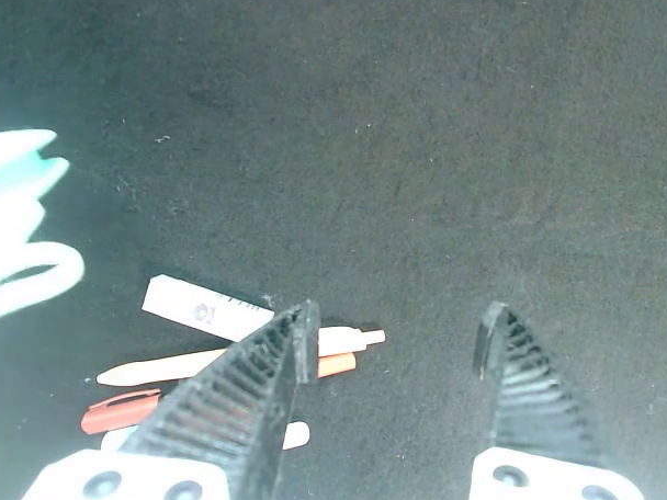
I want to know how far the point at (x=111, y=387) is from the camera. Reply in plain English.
I'd estimate 10.4 inches.
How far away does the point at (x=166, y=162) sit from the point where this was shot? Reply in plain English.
9.7 inches, roughly.
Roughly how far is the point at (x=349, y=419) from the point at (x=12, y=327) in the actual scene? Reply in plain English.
Estimated: 7.1 inches.
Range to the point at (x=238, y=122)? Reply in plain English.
Somewhere near 9.6 inches.
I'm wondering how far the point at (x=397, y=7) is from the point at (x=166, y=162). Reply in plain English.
I'd say 5.3 inches.
